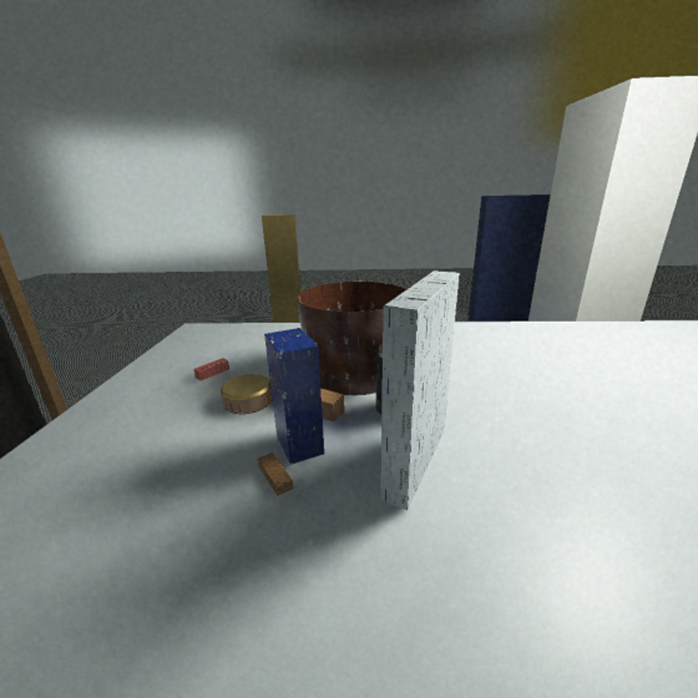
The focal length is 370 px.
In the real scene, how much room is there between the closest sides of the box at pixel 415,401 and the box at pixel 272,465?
Approximately 4.3 inches.
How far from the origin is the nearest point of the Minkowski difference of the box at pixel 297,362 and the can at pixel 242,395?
Approximately 3.0 inches.
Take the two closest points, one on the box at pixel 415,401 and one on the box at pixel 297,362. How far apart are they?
Approximately 4.0 inches.
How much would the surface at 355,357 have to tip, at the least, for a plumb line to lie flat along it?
Approximately 6°.
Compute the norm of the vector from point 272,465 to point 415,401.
Approximately 8.5 inches.
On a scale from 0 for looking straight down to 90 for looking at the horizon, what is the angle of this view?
Approximately 67°.
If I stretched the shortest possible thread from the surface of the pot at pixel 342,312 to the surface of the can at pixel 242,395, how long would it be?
Approximately 3.1 inches.
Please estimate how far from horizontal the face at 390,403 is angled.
Approximately 90°.
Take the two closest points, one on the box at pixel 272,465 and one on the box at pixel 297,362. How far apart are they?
Approximately 0.6 inches.
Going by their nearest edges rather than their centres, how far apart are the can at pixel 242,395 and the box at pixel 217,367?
Approximately 3.8 inches.
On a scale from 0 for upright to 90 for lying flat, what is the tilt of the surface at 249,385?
Approximately 90°.
